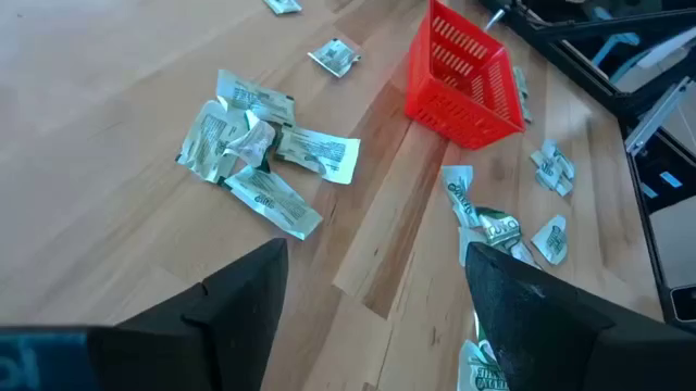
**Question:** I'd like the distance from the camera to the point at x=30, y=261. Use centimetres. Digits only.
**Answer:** 16.0

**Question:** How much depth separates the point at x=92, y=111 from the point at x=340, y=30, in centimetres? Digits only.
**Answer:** 16.5

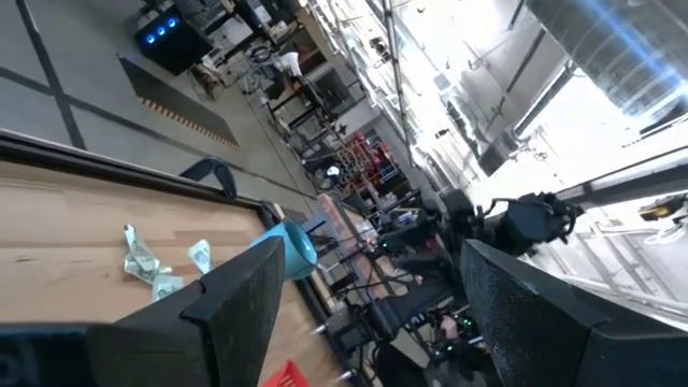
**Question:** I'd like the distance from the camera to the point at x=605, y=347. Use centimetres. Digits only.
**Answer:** 5.8

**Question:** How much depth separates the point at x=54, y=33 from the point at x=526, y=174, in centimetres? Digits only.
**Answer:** 177.1

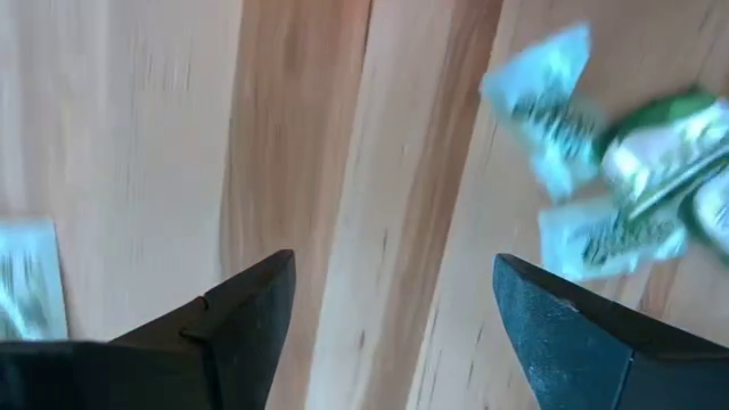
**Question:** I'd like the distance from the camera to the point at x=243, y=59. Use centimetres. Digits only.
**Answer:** 12.9

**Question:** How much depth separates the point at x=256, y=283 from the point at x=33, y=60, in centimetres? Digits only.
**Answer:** 4.2

